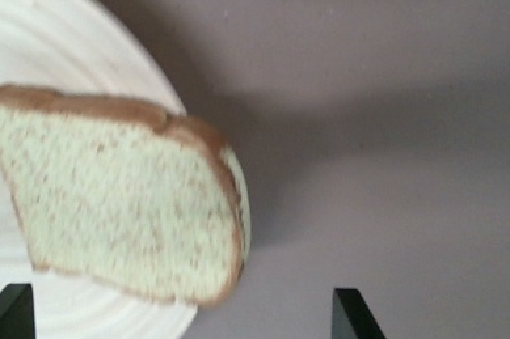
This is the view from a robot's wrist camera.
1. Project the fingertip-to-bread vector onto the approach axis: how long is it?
84 millimetres
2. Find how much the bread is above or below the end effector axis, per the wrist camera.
up by 10 millimetres
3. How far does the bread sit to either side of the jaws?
left by 35 millimetres
